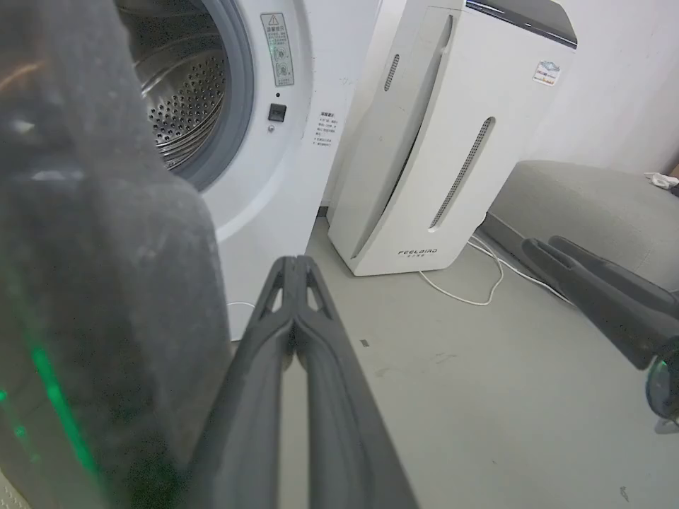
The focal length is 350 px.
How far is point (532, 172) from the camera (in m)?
1.091
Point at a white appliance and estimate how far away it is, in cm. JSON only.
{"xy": [479, 55], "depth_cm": 65.5}
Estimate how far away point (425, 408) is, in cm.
70.5
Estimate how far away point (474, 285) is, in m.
1.101
